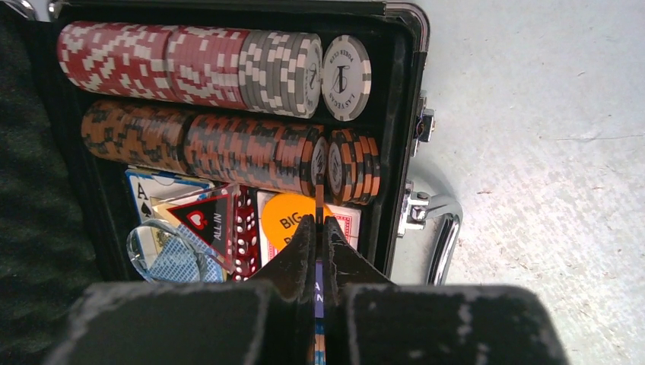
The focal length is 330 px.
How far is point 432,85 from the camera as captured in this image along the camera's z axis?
17.2 cm

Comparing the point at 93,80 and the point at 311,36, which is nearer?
the point at 311,36

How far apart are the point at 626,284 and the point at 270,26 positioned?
0.790ft

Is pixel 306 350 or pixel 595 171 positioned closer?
pixel 306 350

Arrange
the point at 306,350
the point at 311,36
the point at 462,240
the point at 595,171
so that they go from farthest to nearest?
the point at 462,240
the point at 595,171
the point at 311,36
the point at 306,350

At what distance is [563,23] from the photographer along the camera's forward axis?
0.477 feet

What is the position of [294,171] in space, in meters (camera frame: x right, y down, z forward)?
(-0.015, -0.006, 0.163)

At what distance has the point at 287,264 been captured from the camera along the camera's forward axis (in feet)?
0.290

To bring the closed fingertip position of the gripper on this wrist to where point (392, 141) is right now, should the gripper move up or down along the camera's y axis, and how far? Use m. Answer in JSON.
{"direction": "up", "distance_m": 0.037}

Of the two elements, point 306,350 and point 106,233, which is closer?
point 306,350

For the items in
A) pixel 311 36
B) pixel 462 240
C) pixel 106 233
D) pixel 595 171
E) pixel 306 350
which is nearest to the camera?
pixel 306 350

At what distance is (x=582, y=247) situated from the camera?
185mm

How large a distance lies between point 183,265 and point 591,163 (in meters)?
0.260

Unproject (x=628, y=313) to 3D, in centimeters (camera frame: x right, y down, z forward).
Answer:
(18.1, 7.7, 19.3)

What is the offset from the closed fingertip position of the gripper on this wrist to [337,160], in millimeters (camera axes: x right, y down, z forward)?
(8, -29, 12)

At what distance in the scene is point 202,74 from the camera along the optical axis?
0.153 metres

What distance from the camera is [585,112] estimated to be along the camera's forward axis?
0.157 metres

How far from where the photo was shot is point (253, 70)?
0.480 ft

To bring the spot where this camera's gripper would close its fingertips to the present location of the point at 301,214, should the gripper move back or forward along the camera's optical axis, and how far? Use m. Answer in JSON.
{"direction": "forward", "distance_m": 0.044}

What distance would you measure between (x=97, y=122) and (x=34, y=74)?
0.046 metres

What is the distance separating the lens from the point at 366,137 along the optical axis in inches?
6.25

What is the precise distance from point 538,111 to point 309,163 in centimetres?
11.8

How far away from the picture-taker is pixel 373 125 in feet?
0.515

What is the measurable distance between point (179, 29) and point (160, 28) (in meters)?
0.011

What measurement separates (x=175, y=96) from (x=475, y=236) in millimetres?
190

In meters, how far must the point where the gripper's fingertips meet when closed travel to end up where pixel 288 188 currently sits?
0.032

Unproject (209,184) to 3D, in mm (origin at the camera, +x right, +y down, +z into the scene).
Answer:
(-73, 0, 207)
